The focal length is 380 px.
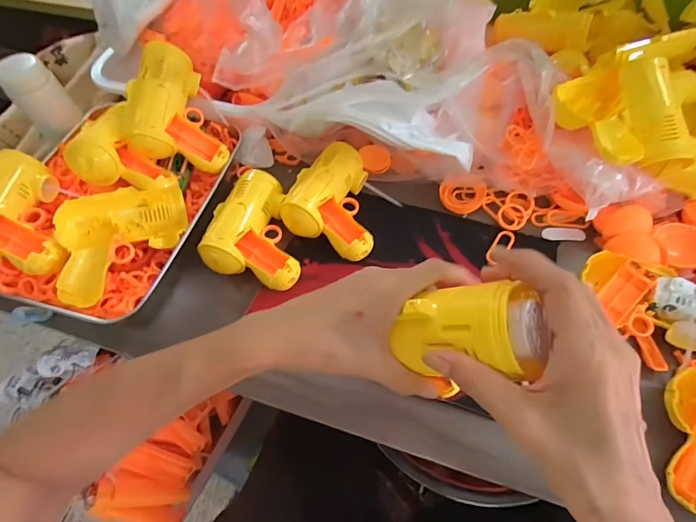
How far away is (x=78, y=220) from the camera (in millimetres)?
440

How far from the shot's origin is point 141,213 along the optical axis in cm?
46.0

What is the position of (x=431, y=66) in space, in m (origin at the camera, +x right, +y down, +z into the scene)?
(0.108, -0.251, 0.498)

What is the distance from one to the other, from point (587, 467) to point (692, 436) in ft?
0.855

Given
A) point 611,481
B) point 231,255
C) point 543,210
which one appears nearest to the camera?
point 611,481

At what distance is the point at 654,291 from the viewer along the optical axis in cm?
39.6

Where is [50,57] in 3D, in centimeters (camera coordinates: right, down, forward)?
(-63.8, -43.6, 82.5)

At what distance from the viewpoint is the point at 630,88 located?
1.406 feet

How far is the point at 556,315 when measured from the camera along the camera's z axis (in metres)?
0.193

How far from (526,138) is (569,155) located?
0.173ft

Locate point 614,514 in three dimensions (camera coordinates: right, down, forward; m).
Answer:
(0.123, 0.117, 0.177)

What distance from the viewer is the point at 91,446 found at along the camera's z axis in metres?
0.254

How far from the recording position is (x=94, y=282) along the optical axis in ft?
1.382

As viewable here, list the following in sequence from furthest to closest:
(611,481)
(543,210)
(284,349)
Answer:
(543,210) → (284,349) → (611,481)

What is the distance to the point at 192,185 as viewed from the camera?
51.1 cm

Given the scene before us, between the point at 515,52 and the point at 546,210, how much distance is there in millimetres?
192

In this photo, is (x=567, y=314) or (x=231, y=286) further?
(x=231, y=286)

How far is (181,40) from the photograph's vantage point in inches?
22.41

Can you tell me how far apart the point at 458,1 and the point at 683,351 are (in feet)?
1.588

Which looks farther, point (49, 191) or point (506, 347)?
point (49, 191)

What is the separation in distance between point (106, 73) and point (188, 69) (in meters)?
0.183

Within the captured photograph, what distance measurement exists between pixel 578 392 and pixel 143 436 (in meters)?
0.271

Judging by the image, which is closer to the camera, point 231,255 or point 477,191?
point 231,255
